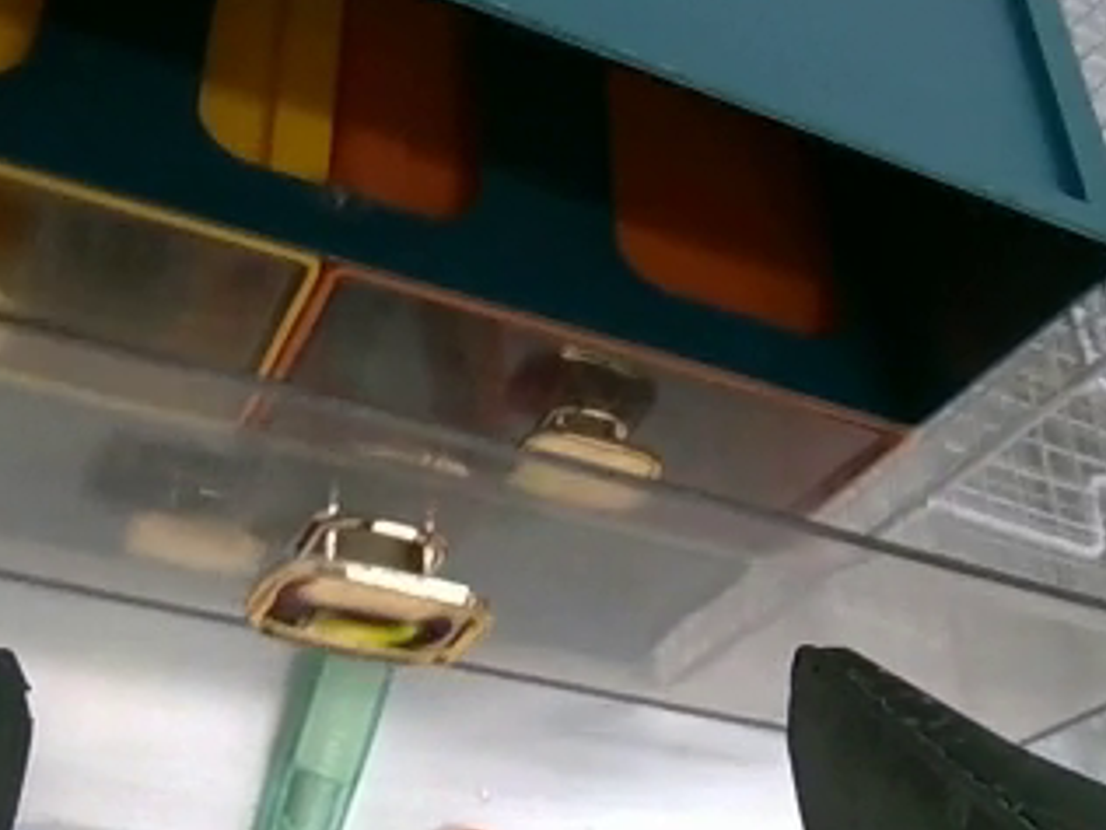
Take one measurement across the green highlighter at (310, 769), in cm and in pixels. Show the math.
True size ≈ 2.7 cm
Edges: (272, 758), (359, 783)
Size in the image = √((359 - 272)² + (783 - 758)²) = 91 px
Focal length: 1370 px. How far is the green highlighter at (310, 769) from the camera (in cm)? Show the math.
Depth = focal length × true size / size in the image = 1370 × 2.7 / 91 = 40.6 cm
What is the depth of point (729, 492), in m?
0.40
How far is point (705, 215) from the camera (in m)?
0.37
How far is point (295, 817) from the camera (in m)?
0.40
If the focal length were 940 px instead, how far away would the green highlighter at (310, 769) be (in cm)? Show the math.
Depth = focal length × true size / size in the image = 940 × 2.7 / 91 = 27.9 cm
